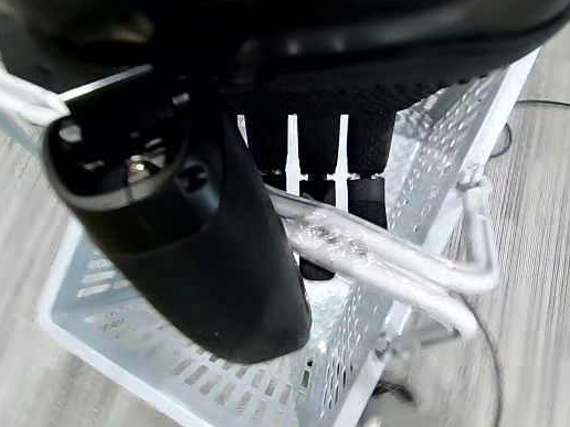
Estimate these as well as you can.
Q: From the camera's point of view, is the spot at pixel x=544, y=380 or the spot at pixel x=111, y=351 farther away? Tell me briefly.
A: The spot at pixel x=544, y=380 is the farther one.
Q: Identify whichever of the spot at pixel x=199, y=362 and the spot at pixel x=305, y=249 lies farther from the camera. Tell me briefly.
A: The spot at pixel x=199, y=362 is farther.
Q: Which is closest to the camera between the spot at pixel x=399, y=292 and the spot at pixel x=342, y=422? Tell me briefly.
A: Closer: the spot at pixel x=399, y=292
